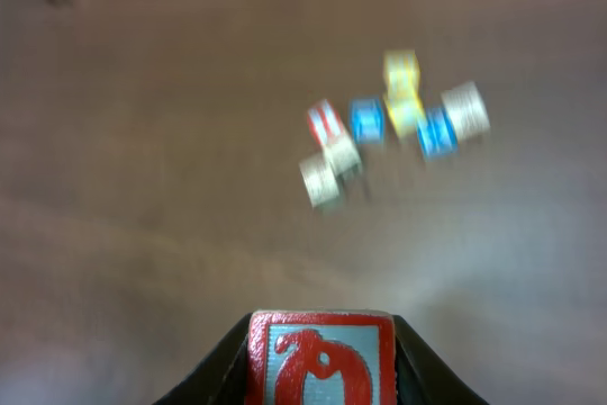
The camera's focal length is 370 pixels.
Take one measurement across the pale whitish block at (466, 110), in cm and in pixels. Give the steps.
Physical size ≈ 3.1 cm
Endpoints: (450, 117), (483, 104)
Size in the image = √((483 - 450)² + (117 - 104)²) = 35 px
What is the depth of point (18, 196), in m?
0.57
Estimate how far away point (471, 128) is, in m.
0.33
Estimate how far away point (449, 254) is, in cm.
32.8
